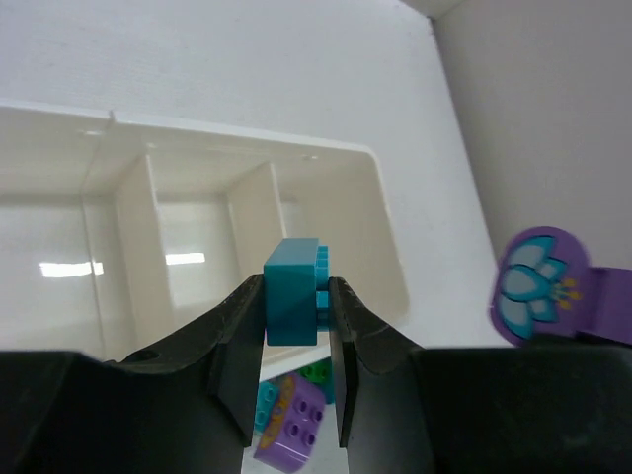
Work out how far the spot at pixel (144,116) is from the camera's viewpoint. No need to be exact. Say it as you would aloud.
eight inches
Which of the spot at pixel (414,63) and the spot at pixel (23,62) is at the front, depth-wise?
the spot at pixel (23,62)
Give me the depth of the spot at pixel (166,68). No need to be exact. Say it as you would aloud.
twelve inches
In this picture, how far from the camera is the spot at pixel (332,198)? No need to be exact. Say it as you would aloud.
thirteen inches
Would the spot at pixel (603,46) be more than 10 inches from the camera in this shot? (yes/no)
yes
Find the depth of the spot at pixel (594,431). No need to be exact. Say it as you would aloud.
one inch
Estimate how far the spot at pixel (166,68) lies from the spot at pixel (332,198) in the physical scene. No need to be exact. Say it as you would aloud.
seven inches
